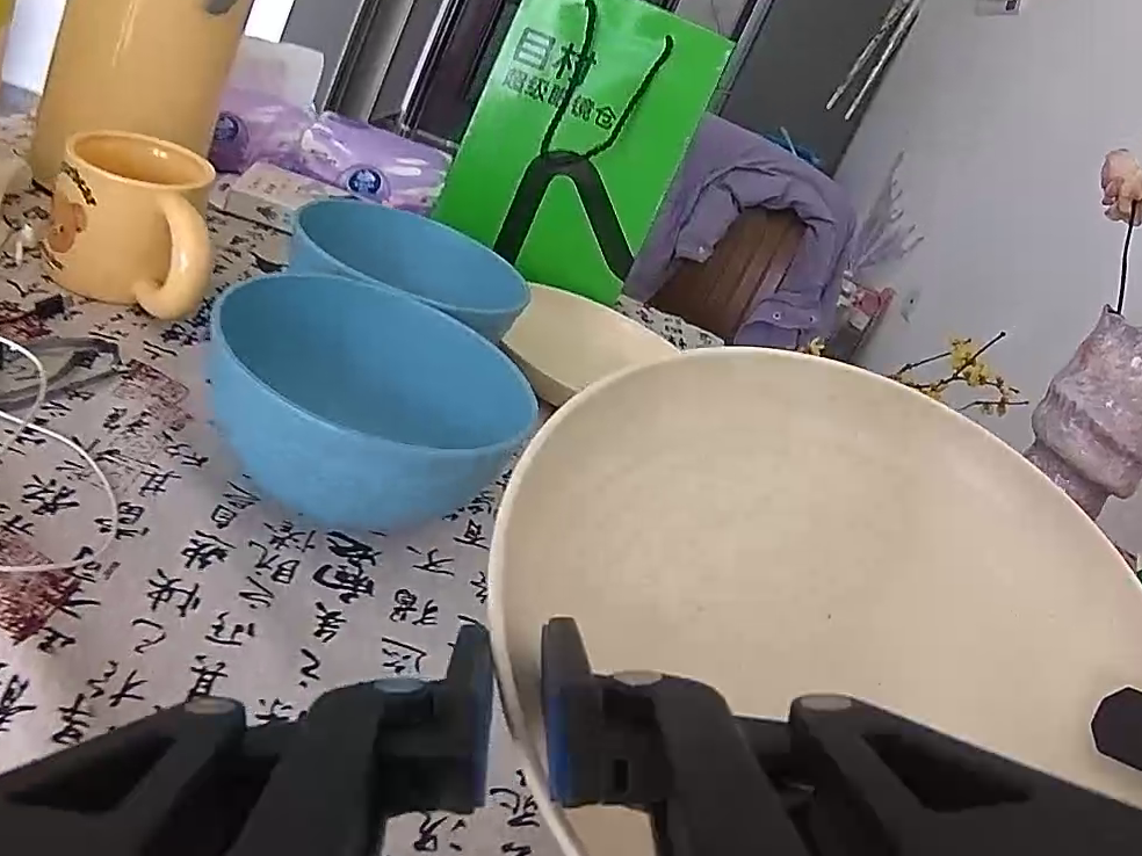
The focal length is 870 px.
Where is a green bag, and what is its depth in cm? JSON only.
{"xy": [598, 89], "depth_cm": 64.9}
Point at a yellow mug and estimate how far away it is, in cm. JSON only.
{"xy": [127, 231], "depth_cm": 43.1}
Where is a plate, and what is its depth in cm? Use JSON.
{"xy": [765, 524], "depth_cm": 21.3}
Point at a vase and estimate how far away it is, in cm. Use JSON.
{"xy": [1107, 414], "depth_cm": 66.7}
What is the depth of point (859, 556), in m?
0.217
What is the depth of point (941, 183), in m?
2.084
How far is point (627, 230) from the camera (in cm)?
69.4
